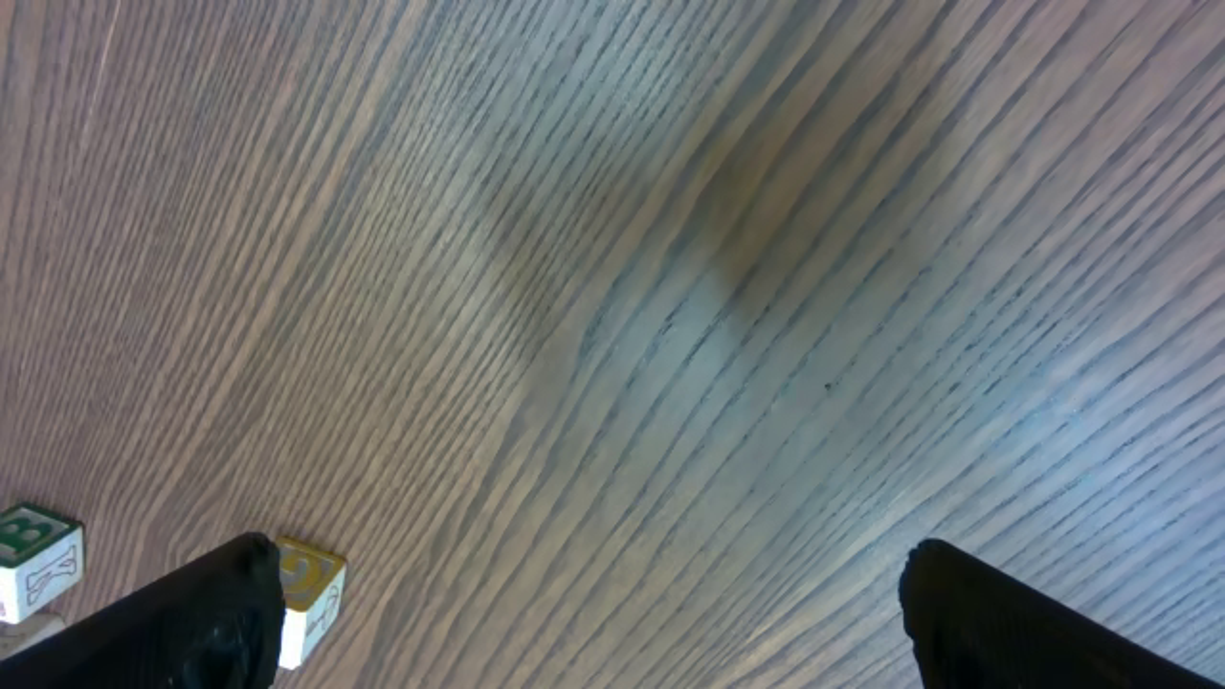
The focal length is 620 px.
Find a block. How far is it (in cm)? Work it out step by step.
Location: (41, 534)
Opposite edges: (42, 510), (42, 605)
Apparent span = 605 - 510 = 95 px
Actual span: about 3.9 cm
Distance = focal length * actual span / apparent span = 620 * 3.9 / 95 = 25.5 cm
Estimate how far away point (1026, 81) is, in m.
0.158
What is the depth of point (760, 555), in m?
0.219
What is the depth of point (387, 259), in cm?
20.2
